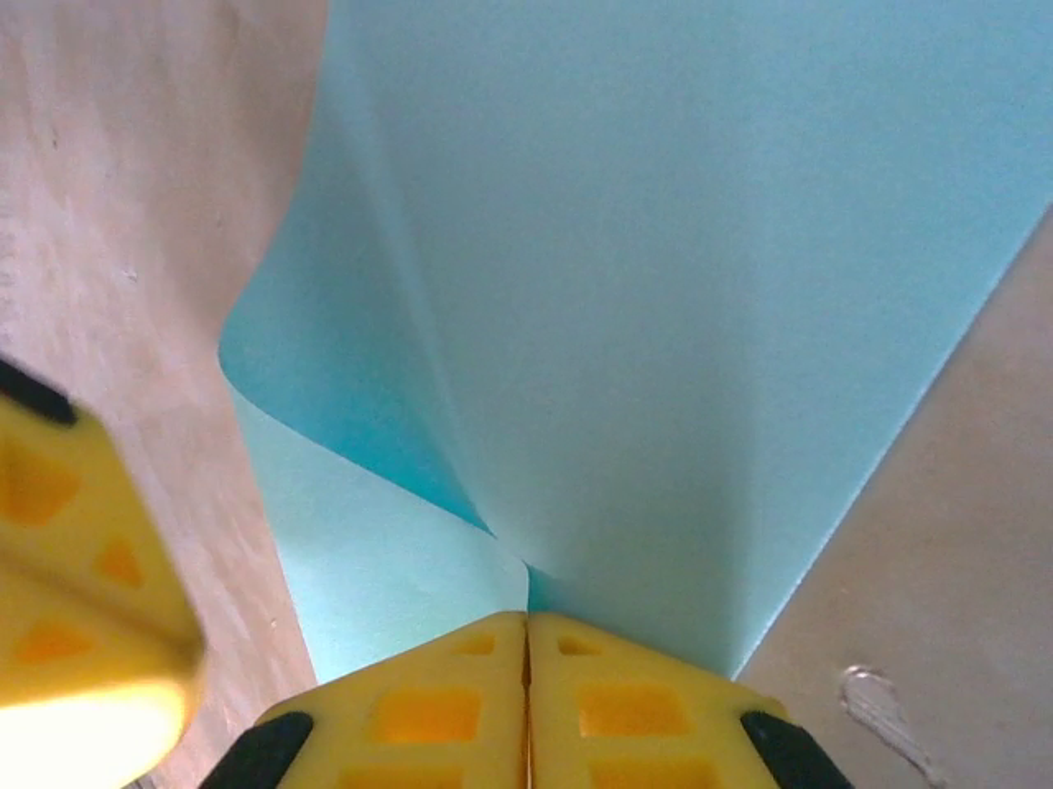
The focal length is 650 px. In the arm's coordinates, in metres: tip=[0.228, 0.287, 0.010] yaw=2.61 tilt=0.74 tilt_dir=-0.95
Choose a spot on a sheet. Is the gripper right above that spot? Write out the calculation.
Sheet: at (658, 280)
Where the gripper would land: (537, 641)
Error right in the image ≈ 0.018 m
Error up in the image ≈ 0.051 m
Image right, in the arm's axes = (cos(yaw), sin(yaw)) = (cos(2.61), sin(2.61)) = (-0.862, 0.507)
Image up, in the arm's axes = (-sin(yaw), cos(yaw)) = (-0.507, -0.862)
Move = error right × image right + error up × image up = 0.018 × (-0.862, 0.507) + 0.051 × (-0.507, -0.862) = (-0.041, -0.035) m
New position = tip + move = (0.228, 0.287) + (-0.041, -0.035) = (0.187, 0.252) m
Distance to move = √((-0.041)² + (-0.035)²) = 0.054 m
Lined up (within 0.02 m)? 0.054 ≥ 0.02, so no
